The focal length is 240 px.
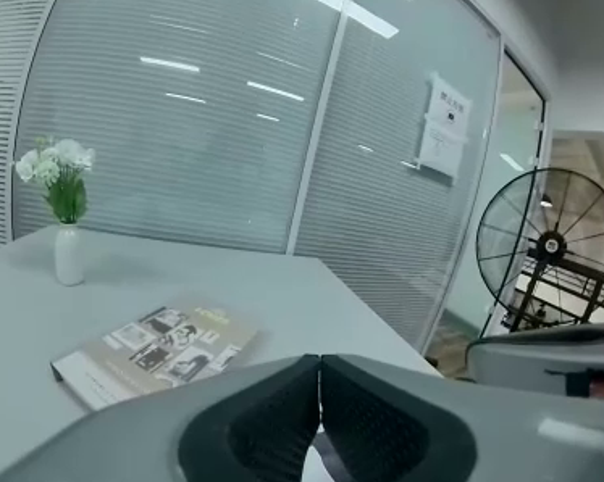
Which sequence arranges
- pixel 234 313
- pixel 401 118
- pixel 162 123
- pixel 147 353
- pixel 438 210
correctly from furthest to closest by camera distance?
1. pixel 438 210
2. pixel 401 118
3. pixel 162 123
4. pixel 234 313
5. pixel 147 353

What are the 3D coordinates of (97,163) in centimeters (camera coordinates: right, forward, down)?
(-67.2, 65.8, -25.0)

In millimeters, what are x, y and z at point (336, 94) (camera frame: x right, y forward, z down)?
(128, 851, -569)

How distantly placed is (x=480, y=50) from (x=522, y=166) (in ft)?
3.441

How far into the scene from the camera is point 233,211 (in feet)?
2.785

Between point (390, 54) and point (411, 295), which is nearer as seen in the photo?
point (390, 54)

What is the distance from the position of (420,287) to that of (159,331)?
4.375 ft

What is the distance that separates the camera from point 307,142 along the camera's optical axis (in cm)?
86.5

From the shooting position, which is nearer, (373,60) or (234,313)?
(234,313)

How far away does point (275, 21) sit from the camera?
700 mm

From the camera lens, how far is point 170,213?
0.780m

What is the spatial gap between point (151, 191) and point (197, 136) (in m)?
0.239

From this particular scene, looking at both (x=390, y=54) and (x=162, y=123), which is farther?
(x=390, y=54)

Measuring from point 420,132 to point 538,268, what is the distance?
0.948 metres

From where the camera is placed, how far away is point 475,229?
1.347 metres

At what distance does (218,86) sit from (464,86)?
1.250m

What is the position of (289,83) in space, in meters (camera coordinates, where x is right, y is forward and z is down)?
(-0.049, 0.785, -0.568)

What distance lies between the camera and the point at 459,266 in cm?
136.2

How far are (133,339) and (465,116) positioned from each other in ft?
5.250

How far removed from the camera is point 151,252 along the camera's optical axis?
2.185 feet

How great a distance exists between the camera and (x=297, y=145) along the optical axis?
0.858 meters

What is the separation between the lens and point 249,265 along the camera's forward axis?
0.741m

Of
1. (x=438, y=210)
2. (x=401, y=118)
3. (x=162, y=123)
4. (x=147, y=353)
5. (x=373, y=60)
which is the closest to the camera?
(x=147, y=353)
